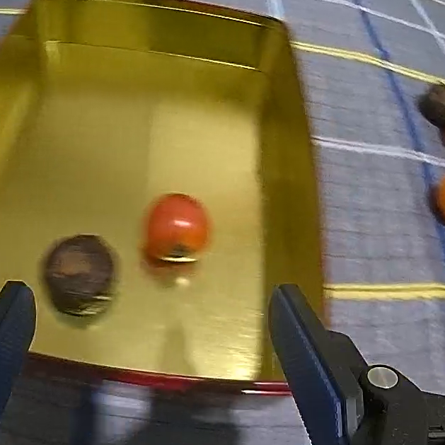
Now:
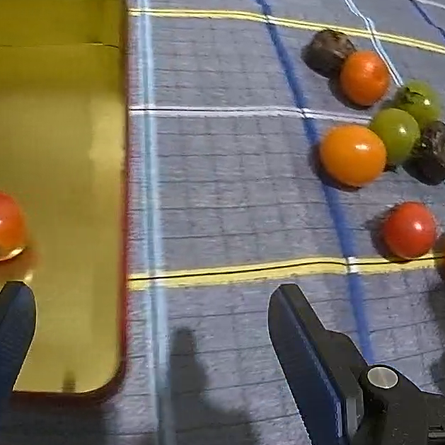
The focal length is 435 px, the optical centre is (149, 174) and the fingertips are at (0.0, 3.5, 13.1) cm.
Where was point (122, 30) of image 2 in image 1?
[285, 61]
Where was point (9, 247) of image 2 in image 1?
[196, 249]
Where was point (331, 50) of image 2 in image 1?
[444, 103]
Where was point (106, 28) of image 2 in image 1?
[263, 55]
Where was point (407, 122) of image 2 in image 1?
out of view
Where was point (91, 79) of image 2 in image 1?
[240, 99]
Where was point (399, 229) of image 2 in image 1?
out of view
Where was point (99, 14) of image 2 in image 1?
[257, 40]
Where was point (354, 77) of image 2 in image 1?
out of view
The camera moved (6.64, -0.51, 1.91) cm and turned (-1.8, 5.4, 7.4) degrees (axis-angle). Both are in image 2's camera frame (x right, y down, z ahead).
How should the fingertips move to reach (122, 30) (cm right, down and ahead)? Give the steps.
Same point in image 1: (285, 61)
Lens distortion: too large to triangulate
Estimated depth ≈ 24.9 cm
Right of the camera ≈ -1.6 cm
Down from the camera ≈ -8.5 cm
Offset = (right, down, depth) - fingertips = (-1.6, -8.5, 24.9) - (0.0, 3.5, 13.1) = (-1.6, -12.0, 11.8) cm
Between the fingers? no
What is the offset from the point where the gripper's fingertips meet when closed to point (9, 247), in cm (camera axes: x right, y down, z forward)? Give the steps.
Same point in image 1: (196, 249)
Lens distortion: small
Without the rotation = (196, 249) rotated by (1.8, -5.4, -7.4) degrees = (163, 231)
Parallax in x = 163 - 9 = 154 px
Pixels from centre = 163 - 149 = 14 px
Depth = (focal length · move right - pixels from centre · move ahead) / parallax = (435 · 6.64 - 14 · 1.91) / 154 = (2888.4 - 26.74) / 154 = 2861.66 / 154 = 18.6 cm
Right of the camera ≈ -6.3 cm
Down from the camera ≈ 3.3 cm
Offset = (right, down, depth) - fingertips = (-6.3, 3.3, 18.6) - (0.0, 3.5, 13.1) = (-6.3, -0.2, 5.5) cm
Between the fingers? no
